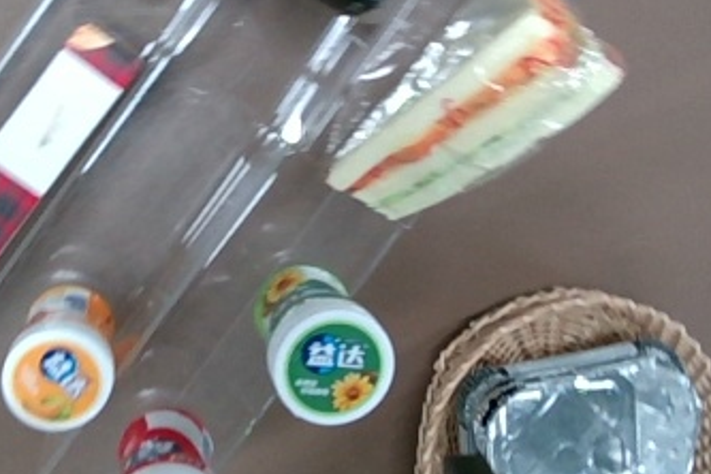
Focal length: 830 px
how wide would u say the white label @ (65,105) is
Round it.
Around 4 cm, I'd say.

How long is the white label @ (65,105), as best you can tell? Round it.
My estimate is 7 cm.

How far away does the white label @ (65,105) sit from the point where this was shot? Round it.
Its depth is about 45 cm.

